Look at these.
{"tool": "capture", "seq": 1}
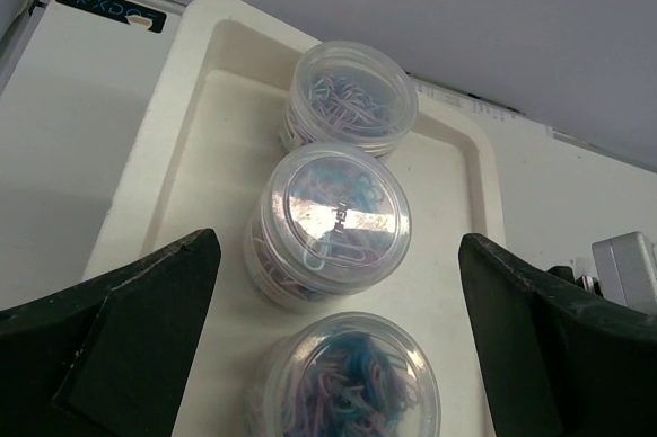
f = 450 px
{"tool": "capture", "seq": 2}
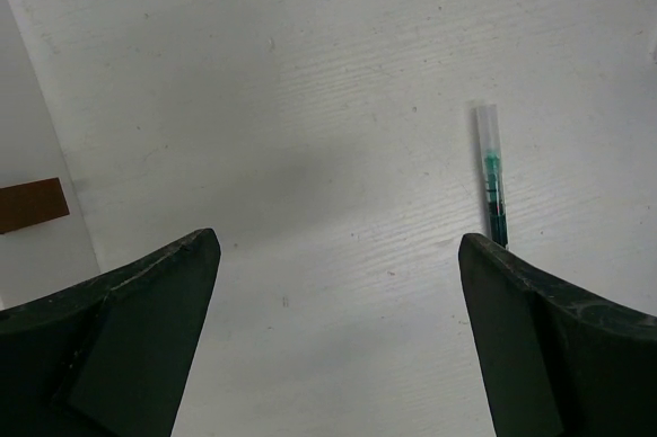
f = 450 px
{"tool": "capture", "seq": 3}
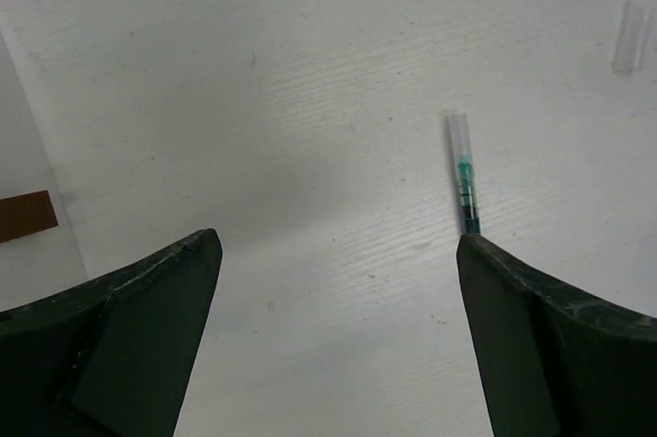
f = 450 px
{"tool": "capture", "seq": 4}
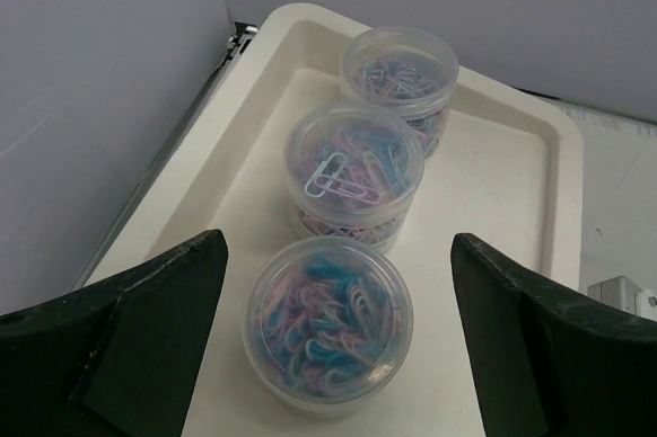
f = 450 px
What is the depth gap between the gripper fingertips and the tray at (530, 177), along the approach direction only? ~8.4 centimeters.
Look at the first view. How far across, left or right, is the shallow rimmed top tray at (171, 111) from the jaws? 6.8 centimeters to the left.
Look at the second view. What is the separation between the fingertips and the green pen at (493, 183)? ~14.6 centimeters.
